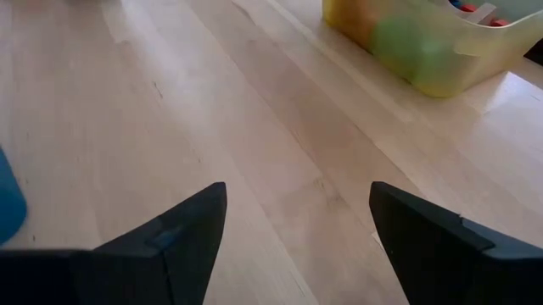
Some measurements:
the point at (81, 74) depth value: 25.6 centimetres.
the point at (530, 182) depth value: 17.9 centimetres.
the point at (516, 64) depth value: 25.1 centimetres.
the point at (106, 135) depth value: 21.1 centimetres.
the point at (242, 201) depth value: 17.6 centimetres.
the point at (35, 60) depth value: 26.9 centimetres.
